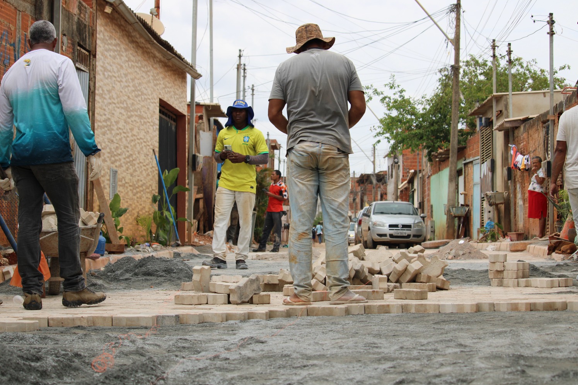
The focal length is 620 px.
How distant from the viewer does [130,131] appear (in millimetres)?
12228

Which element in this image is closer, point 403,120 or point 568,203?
point 568,203

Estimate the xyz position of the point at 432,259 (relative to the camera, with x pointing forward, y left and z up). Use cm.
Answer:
(561, -131, -61)

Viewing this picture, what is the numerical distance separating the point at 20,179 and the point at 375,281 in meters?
2.82

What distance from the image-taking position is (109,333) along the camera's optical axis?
3.20 metres

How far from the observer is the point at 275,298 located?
16.2 ft

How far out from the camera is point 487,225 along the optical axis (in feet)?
60.0

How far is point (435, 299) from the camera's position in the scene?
4.49 metres

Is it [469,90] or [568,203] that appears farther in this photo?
[469,90]

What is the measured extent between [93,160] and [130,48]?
8.59m

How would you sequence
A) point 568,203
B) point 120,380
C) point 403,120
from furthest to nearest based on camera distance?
1. point 403,120
2. point 568,203
3. point 120,380

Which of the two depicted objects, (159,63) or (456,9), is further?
(456,9)

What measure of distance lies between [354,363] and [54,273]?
11.8 feet

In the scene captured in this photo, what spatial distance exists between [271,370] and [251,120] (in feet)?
21.2

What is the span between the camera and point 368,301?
4404mm

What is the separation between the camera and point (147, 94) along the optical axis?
13.5 meters

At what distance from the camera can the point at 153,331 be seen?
10.9ft

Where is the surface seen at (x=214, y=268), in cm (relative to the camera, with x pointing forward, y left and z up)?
(779, 94, -95)

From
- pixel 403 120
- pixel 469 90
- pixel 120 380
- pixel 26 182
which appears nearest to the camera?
pixel 120 380

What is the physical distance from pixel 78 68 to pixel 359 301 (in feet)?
23.7

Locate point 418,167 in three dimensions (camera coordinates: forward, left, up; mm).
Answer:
(38416, -8070, 1573)

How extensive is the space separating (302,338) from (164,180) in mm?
10963

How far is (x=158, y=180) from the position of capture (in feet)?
46.4
